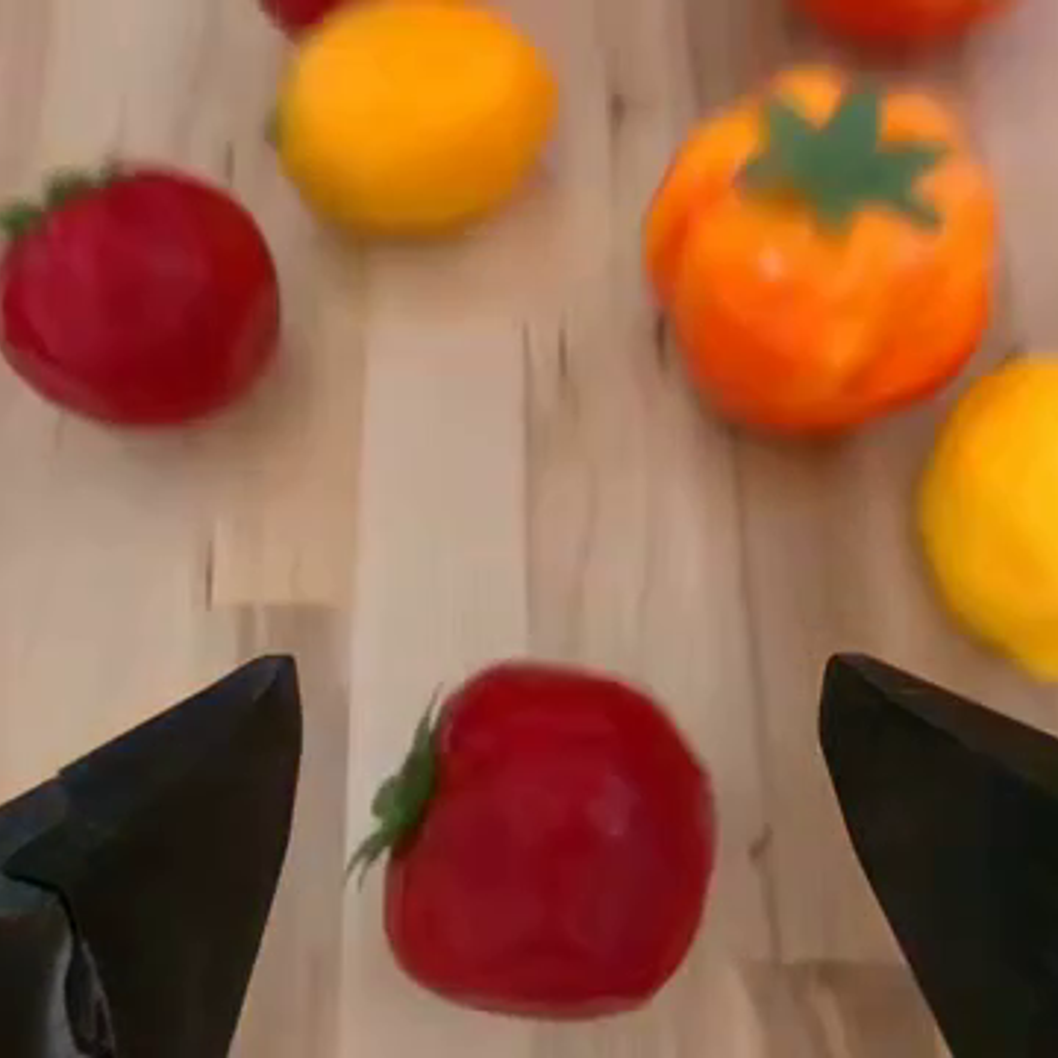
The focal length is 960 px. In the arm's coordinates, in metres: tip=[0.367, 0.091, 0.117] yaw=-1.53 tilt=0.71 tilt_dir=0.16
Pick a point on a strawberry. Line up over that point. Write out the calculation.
Strawberry: pixel (536, 839)
Going straight down, the gripper lands at: (571, 769)
Error right in the picture ≈ -0.006 m
Error up in the picture ≈ -0.012 m
Picture right, in the arm's axes = (cos(yaw), sin(yaw)) = (cos(-1.53), sin(-1.53)) = (0.041, -0.999)
Picture up, in the arm's axes = (-sin(yaw), cos(yaw)) = (0.999, 0.041)
Move = error right × picture right + error up × picture up = -0.006 × (0.041, -0.999) + (-0.012) × (0.999, 0.041) = (-0.012, 0.006) m
New position = tip + move = (0.367, 0.091) + (-0.012, 0.006) = (0.355, 0.097) m
Length of the move = √((-0.012)² + 0.006²) = 0.013 m
Lined up already (within 0.02 m)? 0.013 < 0.02, so yes
